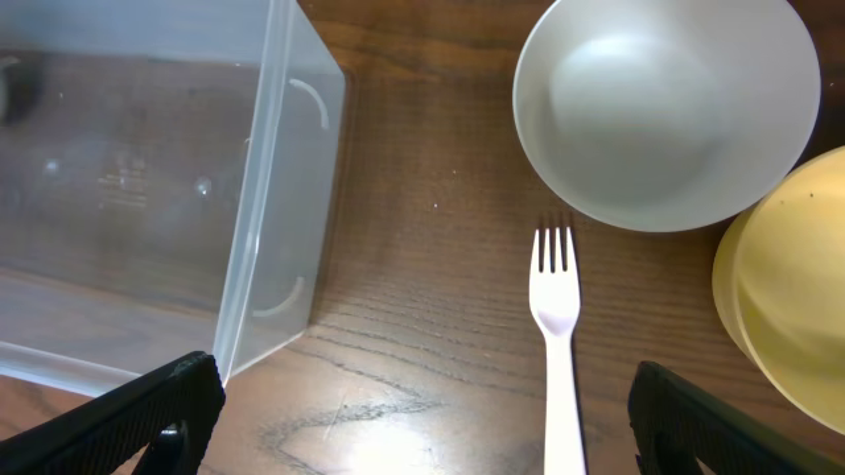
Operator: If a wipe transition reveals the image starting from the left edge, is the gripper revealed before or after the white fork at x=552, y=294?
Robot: Before
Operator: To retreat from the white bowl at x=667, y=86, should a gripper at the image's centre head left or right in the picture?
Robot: Left
